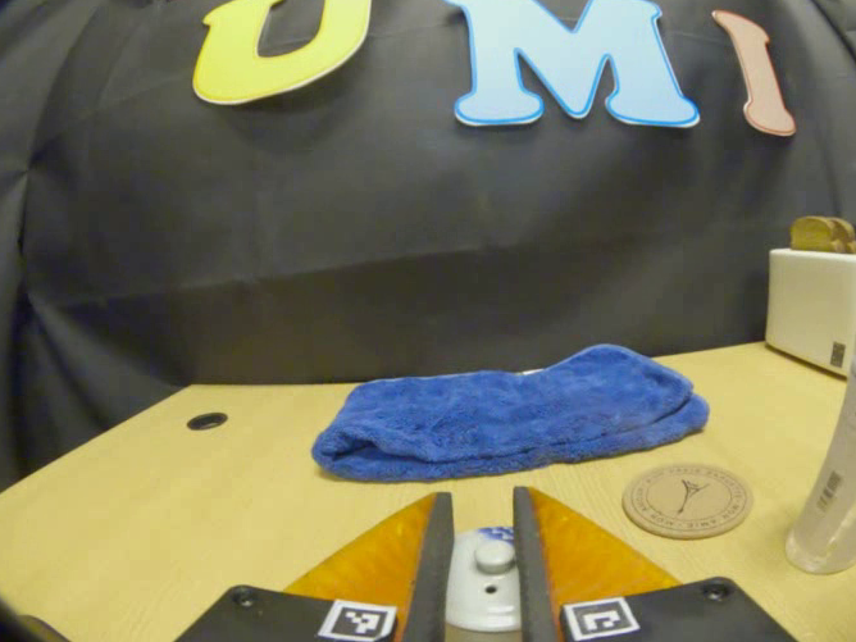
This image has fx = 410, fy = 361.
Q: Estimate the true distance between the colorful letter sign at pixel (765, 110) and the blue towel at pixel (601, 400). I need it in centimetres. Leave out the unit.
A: 65.3
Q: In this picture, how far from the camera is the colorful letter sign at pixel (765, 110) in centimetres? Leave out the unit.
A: 51.1
